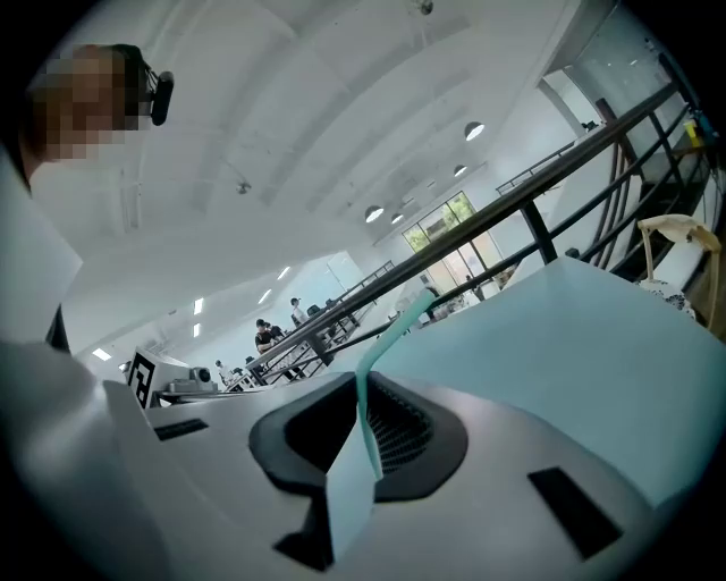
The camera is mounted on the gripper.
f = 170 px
larger camera distance the point at x=364, y=186 or the point at x=458, y=346: point at x=364, y=186
range to the point at x=518, y=237 (feet): 17.5
the point at x=412, y=149 depth value (feet): 13.8
the point at x=411, y=143 camera distance (feet): 13.0
nearest pick (the point at x=486, y=212, the point at x=391, y=150): point at x=486, y=212
the point at x=391, y=150 to the point at x=412, y=149 straight line (feet): 2.7
